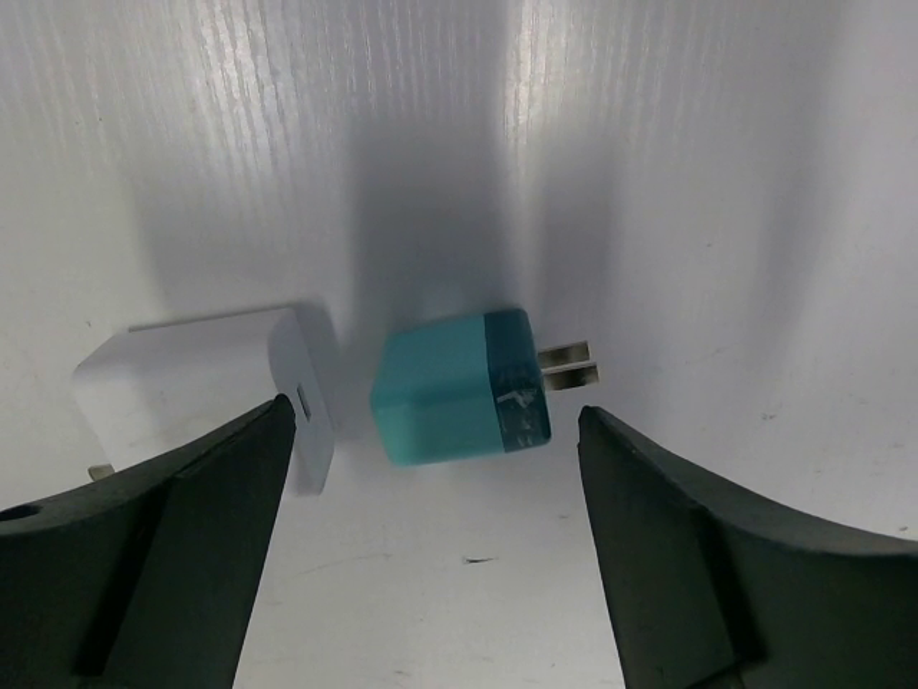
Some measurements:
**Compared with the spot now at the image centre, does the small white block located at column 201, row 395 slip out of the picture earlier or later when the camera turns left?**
Later

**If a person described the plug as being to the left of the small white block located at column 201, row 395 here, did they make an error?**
Yes

